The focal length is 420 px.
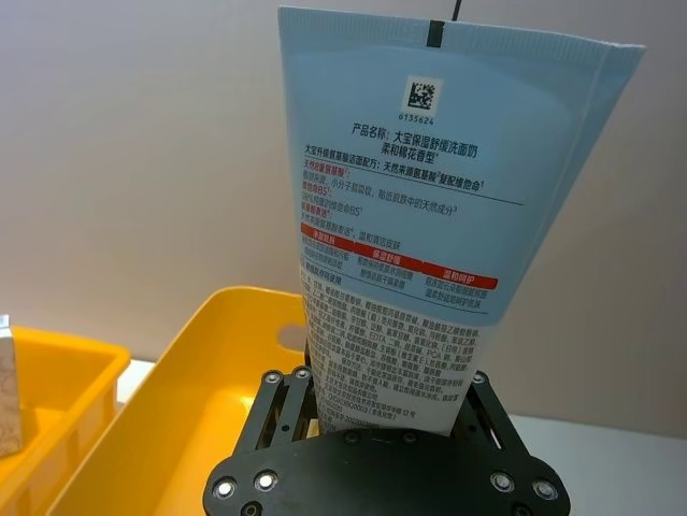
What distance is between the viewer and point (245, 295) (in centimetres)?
39.1

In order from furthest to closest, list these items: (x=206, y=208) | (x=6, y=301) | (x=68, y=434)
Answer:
(x=6, y=301)
(x=206, y=208)
(x=68, y=434)

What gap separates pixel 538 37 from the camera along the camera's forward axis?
0.076 m

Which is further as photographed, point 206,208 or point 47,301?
point 47,301

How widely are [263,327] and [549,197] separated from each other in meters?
0.344

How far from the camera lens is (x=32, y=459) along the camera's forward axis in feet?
0.790

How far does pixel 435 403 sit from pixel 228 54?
0.336 meters

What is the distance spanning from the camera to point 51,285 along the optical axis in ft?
1.394

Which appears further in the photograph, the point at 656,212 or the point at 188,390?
the point at 656,212

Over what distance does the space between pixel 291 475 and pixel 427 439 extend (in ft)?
0.129

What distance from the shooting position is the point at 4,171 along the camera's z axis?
1.254 feet

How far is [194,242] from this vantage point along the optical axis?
0.410 metres

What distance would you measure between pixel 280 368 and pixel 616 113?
389mm

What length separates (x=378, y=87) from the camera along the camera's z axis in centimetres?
8.7

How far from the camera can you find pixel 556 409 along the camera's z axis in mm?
492

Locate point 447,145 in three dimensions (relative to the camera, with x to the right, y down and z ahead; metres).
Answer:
(0.022, -0.023, 0.088)

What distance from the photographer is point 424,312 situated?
107 millimetres

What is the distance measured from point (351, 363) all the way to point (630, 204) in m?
0.399

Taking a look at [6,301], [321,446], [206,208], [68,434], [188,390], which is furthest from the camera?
[6,301]

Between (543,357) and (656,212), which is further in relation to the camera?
(543,357)

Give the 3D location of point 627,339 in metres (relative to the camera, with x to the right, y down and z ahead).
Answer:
(0.311, 0.089, 0.456)

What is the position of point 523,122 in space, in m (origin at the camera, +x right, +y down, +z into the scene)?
(0.036, -0.027, 0.083)

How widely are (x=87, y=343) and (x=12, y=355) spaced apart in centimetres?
5.6
